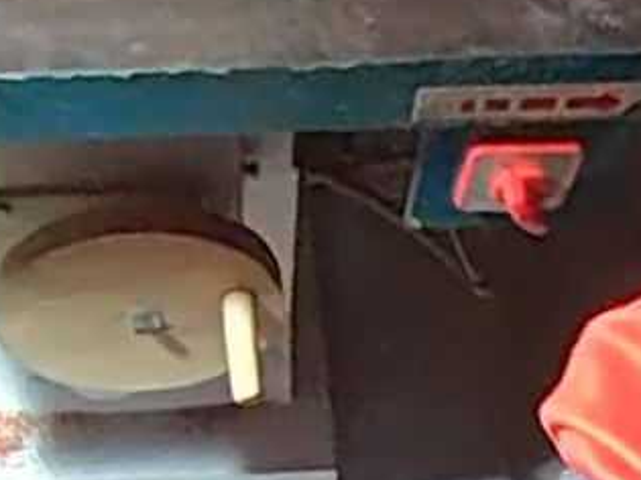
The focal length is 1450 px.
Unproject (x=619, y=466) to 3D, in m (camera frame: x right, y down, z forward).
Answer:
(0.070, 0.053, 0.358)

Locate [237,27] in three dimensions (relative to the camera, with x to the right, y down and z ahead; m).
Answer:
(-0.041, -0.105, 0.710)

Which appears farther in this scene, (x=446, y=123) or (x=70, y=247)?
(x=70, y=247)

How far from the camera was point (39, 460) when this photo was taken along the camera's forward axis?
138.3cm

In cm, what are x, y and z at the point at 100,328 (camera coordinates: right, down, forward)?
(-15.0, 6.0, 98.6)

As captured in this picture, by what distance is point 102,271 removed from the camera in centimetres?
93.3

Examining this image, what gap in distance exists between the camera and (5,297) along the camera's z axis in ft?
3.129

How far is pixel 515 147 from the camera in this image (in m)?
0.787

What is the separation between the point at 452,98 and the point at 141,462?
761mm

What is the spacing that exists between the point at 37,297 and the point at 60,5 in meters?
0.293

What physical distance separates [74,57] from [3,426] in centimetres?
76.4

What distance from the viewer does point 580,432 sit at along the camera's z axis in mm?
367

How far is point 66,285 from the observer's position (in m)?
0.938

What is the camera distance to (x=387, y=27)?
0.718 m

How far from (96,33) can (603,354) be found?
1.284ft

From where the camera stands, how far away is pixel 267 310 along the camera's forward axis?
0.971 meters

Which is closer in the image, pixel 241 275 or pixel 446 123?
pixel 446 123

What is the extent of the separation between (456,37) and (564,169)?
122 millimetres

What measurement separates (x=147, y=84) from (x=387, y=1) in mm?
127

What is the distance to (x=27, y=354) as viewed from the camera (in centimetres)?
101.6
